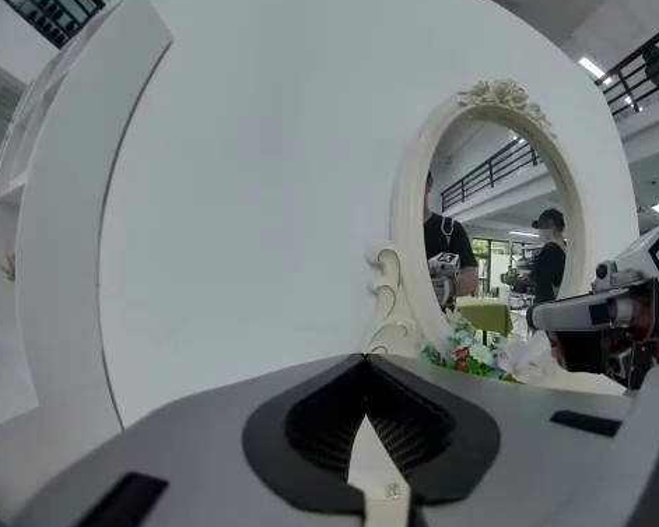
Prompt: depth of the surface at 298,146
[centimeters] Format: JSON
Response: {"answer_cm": 39.8}

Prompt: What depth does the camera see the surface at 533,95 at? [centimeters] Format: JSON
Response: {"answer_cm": 30.2}

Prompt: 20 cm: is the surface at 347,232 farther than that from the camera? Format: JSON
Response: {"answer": true}

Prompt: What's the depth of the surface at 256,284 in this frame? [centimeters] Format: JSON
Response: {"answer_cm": 41.0}

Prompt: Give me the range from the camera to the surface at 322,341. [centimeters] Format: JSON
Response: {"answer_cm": 39.1}

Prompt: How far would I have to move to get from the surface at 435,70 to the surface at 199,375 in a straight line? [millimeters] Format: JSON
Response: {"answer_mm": 900}

